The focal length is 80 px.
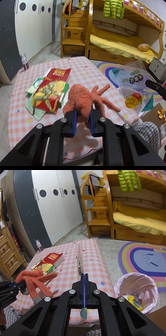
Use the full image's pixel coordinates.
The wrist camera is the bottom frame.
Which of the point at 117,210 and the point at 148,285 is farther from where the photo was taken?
the point at 117,210

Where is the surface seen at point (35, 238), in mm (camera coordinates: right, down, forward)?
(-768, -247, 1081)

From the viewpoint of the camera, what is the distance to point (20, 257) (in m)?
0.991

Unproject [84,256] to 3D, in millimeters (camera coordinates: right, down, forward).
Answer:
(8, 17, 381)

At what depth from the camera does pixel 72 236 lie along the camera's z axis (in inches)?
69.73

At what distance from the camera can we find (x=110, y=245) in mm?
1187

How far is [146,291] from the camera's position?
0.326 m

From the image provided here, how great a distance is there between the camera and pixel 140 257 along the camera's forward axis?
0.827 meters

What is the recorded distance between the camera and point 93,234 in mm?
1570

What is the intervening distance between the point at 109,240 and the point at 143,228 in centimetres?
64.8

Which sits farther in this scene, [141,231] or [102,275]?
[141,231]

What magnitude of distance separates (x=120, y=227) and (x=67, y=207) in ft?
4.371

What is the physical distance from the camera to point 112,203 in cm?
155.7

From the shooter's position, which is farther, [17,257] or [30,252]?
[30,252]

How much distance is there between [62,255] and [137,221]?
1250mm

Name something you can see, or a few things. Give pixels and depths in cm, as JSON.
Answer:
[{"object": "pink-lined trash bin", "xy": [136, 291], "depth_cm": 41.2}]

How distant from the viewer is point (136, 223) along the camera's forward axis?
37.39 inches

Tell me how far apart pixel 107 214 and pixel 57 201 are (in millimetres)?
1097
